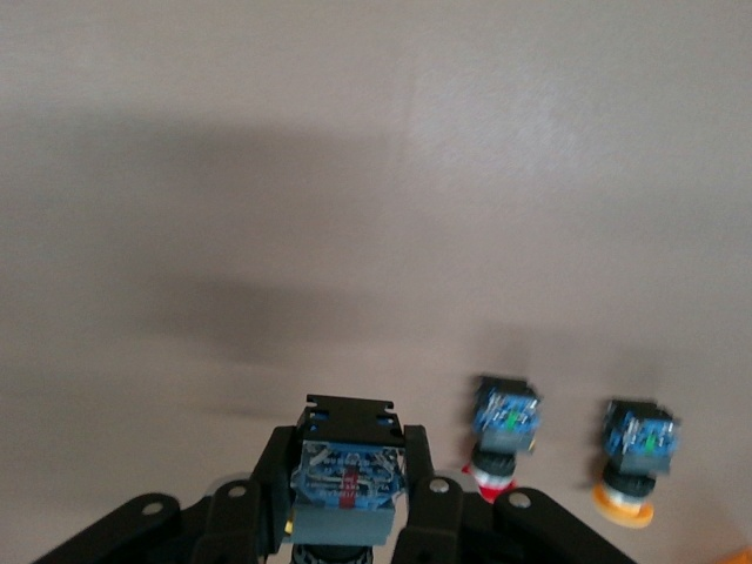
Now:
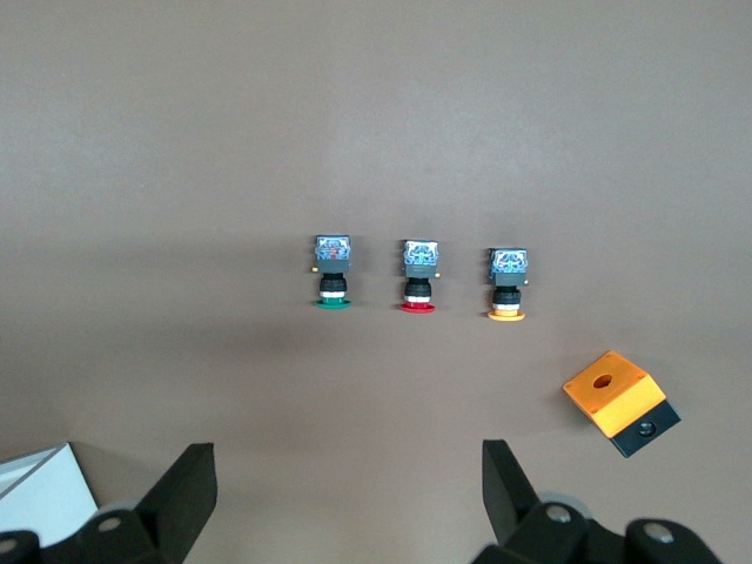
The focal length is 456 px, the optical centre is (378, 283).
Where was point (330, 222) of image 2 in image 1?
[364, 338]
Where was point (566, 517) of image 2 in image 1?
on the gripper
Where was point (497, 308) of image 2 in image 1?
[611, 494]
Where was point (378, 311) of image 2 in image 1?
hidden
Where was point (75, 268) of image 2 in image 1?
out of view
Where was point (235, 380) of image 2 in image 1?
hidden
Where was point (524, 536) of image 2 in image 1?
on the gripper
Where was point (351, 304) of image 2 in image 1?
hidden
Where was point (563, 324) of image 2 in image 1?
[692, 506]
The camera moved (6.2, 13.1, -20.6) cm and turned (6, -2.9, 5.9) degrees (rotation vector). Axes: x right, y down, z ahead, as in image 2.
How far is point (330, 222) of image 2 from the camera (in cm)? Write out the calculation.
In image 1: (364, 338)
Lens distortion: small
Without the rotation = (364, 338) rotated by (-6, 2.9, -5.9) degrees = (395, 387)
Shift in y = 387 - 222 = 165 px
Pixels from centre = 387 - 283 = 104 px
Depth = (focal length * move down - pixels from centre * move ahead) / shift = (456 * 13.1 - 104 * (-20.6)) / 165 = (5973.6 - (-2142.4)) / 165 = 8116 / 165 = 49.2 cm
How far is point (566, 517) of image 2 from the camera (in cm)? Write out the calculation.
In image 1: it moves with the camera, so can't triangulate
Depth ~ 10.2 cm
